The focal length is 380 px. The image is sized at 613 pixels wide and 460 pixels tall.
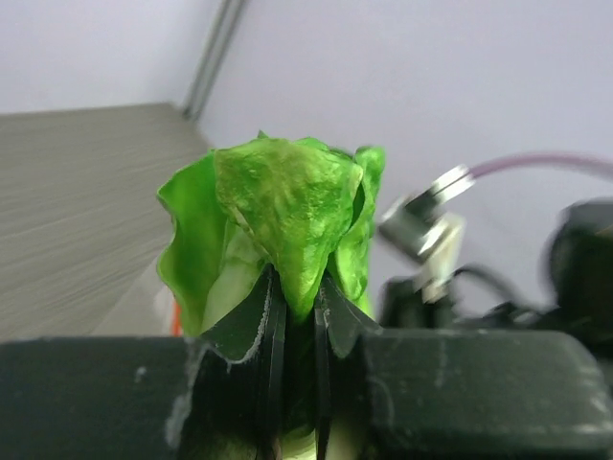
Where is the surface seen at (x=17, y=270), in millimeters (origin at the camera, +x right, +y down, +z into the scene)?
(-315, 42, 404)

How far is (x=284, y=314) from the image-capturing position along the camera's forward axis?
0.10 meters

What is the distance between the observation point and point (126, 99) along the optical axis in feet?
2.18

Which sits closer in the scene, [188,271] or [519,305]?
[188,271]

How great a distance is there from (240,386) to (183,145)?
0.70m

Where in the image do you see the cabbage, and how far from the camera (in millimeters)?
[285,196], 112 millimeters

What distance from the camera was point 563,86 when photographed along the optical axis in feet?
1.40

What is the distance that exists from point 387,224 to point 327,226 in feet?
0.46

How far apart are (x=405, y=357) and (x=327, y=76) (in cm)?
62.3

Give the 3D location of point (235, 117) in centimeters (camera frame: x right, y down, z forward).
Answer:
(-14.2, -22.5, 73.7)

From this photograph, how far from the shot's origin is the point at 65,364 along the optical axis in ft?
0.11

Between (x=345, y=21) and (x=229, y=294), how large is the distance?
1.763 ft

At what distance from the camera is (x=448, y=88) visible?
502 millimetres

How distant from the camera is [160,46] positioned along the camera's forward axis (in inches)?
24.89

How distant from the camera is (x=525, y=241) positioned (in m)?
0.51

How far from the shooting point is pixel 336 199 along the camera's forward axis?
0.12 metres

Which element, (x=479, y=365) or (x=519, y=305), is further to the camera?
(x=519, y=305)

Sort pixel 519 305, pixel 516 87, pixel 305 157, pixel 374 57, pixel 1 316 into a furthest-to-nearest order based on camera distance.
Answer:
pixel 374 57 → pixel 516 87 → pixel 1 316 → pixel 519 305 → pixel 305 157
